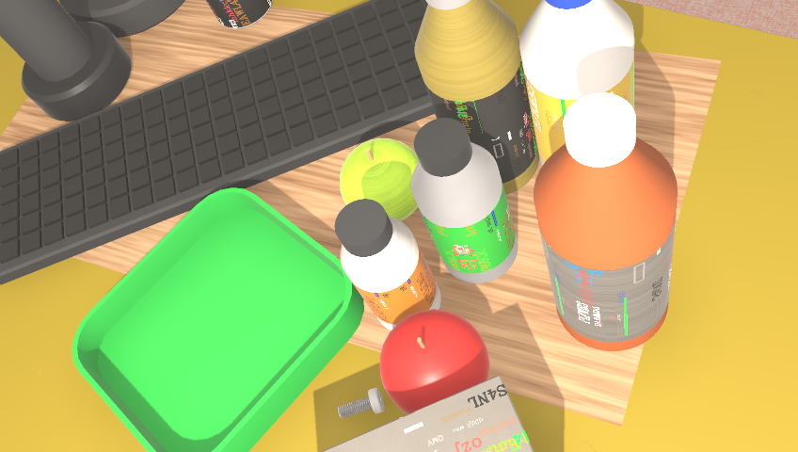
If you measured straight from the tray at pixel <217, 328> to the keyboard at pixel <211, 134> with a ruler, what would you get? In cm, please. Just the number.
16.2

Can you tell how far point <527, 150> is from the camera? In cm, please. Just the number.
52.1

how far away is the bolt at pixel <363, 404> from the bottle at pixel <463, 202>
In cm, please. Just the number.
14.3

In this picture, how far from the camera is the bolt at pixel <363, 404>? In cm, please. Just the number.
48.7

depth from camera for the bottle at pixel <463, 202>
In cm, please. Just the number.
44.1

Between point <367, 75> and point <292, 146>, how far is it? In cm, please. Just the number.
8.0

